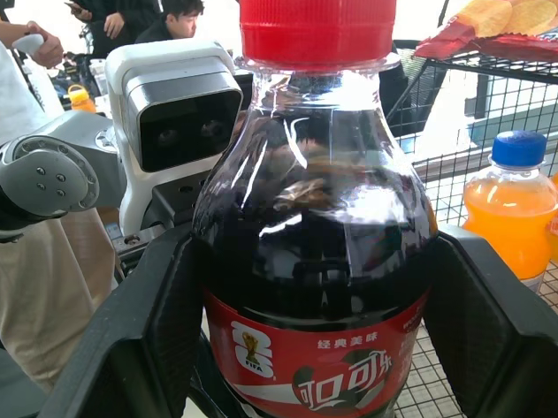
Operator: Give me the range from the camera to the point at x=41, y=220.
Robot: around 25.0 centimetres
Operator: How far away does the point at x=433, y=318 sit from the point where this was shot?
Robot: around 8.2 centimetres
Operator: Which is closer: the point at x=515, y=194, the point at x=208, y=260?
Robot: the point at x=208, y=260
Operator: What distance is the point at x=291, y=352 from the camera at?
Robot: around 6.9 centimetres
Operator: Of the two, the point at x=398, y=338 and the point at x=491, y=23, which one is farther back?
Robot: the point at x=491, y=23
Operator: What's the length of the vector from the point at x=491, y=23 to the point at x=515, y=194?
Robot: around 10.8 centimetres
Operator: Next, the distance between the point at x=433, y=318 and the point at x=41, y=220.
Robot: around 26.9 centimetres
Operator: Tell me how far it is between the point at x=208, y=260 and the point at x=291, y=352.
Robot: around 2.6 centimetres
